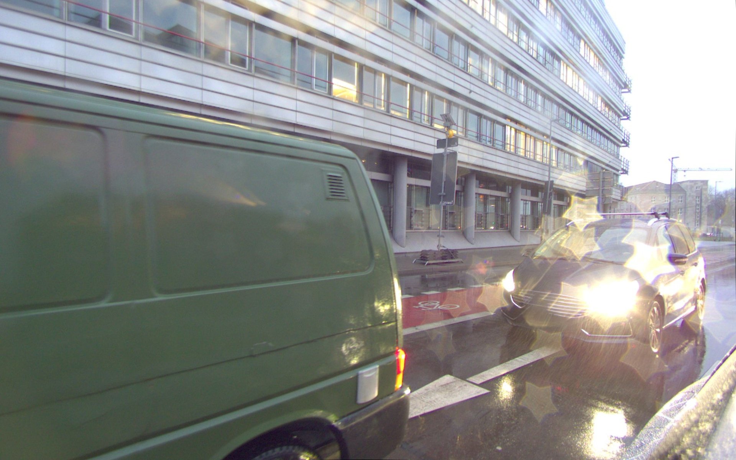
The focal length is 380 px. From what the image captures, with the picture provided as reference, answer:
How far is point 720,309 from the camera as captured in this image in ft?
23.8

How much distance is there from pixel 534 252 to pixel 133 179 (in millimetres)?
5929

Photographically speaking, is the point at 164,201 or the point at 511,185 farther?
the point at 511,185

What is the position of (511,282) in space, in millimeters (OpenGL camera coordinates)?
(2134, -787, -5467)

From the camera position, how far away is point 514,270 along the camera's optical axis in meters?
5.67

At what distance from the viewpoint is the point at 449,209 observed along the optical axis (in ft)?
67.6

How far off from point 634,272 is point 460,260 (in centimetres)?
1097

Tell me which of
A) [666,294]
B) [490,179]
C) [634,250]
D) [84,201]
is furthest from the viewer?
[490,179]

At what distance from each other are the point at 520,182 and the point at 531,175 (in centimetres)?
91

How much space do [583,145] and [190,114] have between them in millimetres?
37057

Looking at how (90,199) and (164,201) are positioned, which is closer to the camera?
(90,199)

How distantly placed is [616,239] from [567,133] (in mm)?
24888

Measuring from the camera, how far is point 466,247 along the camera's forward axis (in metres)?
20.3

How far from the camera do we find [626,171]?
4708 centimetres

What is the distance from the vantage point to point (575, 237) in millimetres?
6914

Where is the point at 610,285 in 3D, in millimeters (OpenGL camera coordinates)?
(2913, -672, -4479)

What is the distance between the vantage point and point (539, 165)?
2582 cm

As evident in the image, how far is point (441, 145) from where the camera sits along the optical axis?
1514 centimetres

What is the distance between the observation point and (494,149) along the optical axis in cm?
2150

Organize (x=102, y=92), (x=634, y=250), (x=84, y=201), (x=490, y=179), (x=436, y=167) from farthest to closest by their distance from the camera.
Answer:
(x=490, y=179), (x=436, y=167), (x=634, y=250), (x=102, y=92), (x=84, y=201)

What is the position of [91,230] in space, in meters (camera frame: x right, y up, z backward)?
(-0.74, -0.01, -1.03)

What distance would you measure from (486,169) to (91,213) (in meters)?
21.7

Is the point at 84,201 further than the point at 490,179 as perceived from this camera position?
No
